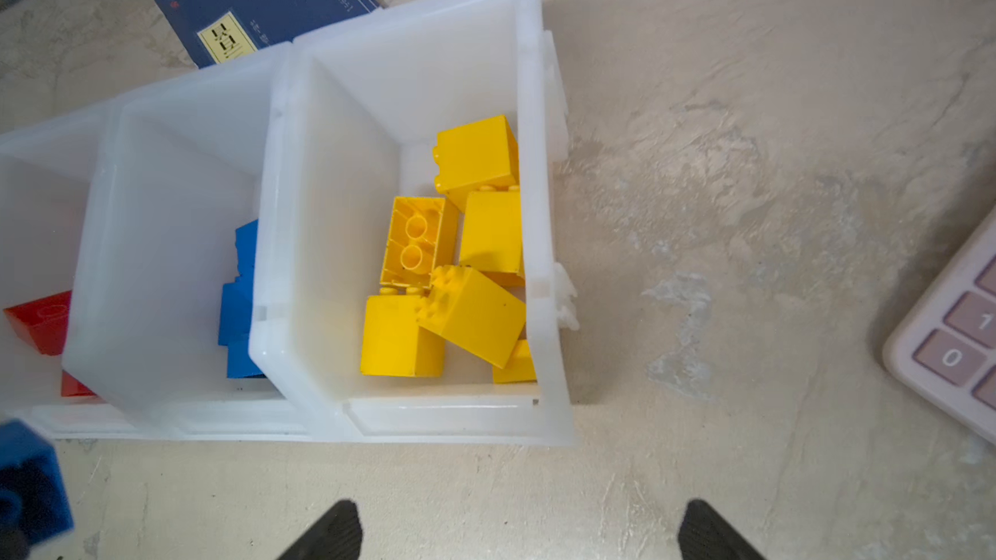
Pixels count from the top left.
**what's the in-plane offset to the yellow block at x=471, y=311 from the tool tip's line
Measure in m. Roughly is fine. Count left and up as positive.**
(+0.02, +0.01)

**remaining end effector advance to the yellow brick at x=403, y=349 (m)? Roughly is fine.**
0.10

**how much to nudge the hand left or right for the yellow brick at x=403, y=349
Measure in m. Roughly is fine. Positive means left.**
+0.06

